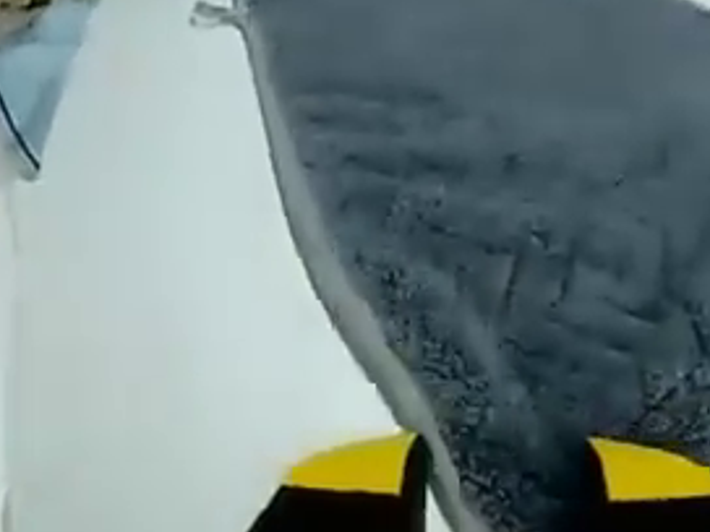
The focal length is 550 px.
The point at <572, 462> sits 123 millimeters from the camera.
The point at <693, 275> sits 160 millimeters from the camera.
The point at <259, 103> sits 258 millimeters from the camera.
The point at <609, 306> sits 155 millimeters from the camera.
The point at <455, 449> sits 130 millimeters from the camera.
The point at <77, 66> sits 307 millimeters from the camera.
